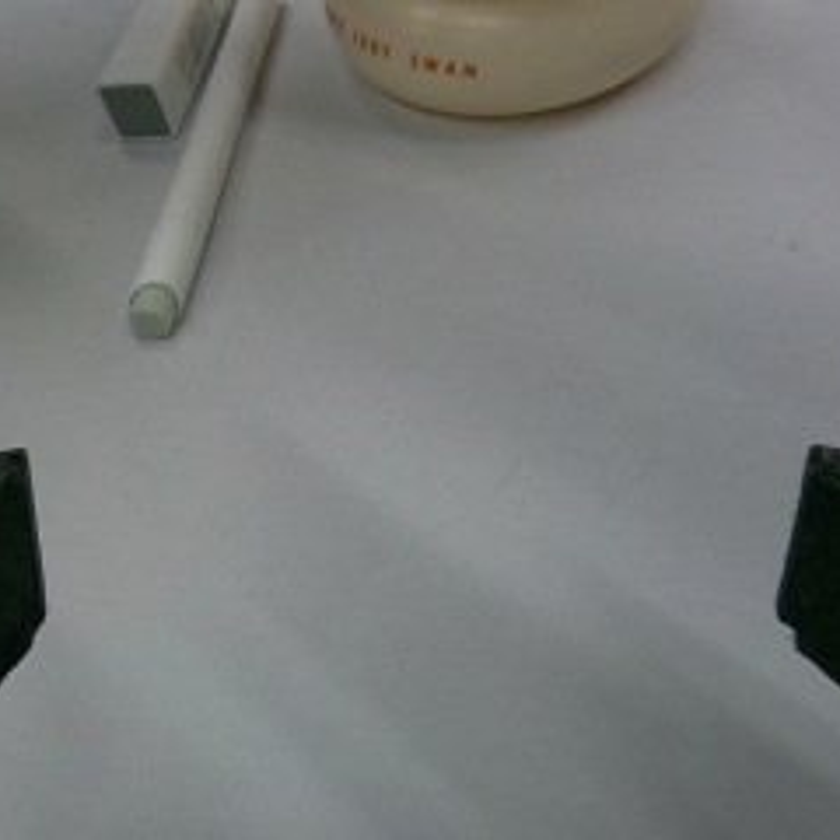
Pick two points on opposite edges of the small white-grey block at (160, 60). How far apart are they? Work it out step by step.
Actual size ≈ 2.4 cm
Opposite edges: (122, 44), (202, 79)
Size in the image = √((202 − 122)² + (79 − 44)²) = 87 px
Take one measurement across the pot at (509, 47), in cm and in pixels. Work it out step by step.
Actual size ≈ 8.0 cm
Opposite edges: (348, 59), (663, 59)
Size in the image = 663 − 348 = 315 px
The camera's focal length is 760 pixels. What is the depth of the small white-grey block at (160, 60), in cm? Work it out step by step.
Distance from the camera = focal length × actual size / size in the image = 760 × 2.4 / 87 = 21.0 cm
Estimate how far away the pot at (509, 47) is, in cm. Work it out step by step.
Distance from the camera = focal length × actual size / size in the image = 760 × 8.0 / 315 = 19.3 cm
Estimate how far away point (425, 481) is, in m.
0.146
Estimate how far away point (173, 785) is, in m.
0.123
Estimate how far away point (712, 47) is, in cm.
20.5
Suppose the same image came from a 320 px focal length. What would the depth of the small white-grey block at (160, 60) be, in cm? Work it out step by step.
Distance from the camera = focal length × actual size / size in the image = 320 × 2.4 / 87 = 8.8 cm
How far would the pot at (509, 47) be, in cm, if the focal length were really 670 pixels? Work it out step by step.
Distance from the camera = focal length × actual size / size in the image = 670 × 8.0 / 315 = 17.0 cm
